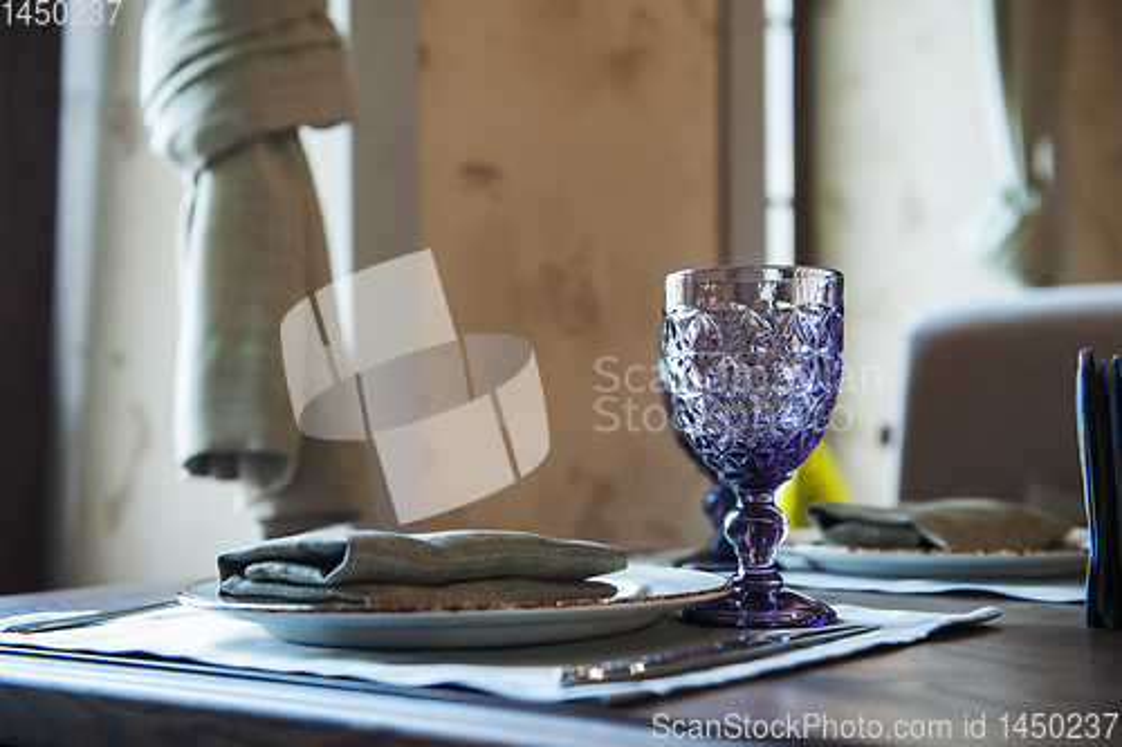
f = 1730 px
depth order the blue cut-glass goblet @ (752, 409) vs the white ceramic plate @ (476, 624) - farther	the blue cut-glass goblet
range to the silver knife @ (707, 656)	29.6 in
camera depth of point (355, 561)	30.5 in
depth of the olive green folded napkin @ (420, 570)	31.4 in
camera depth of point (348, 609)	29.9 in
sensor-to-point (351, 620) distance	29.7 in
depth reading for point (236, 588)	32.3 in
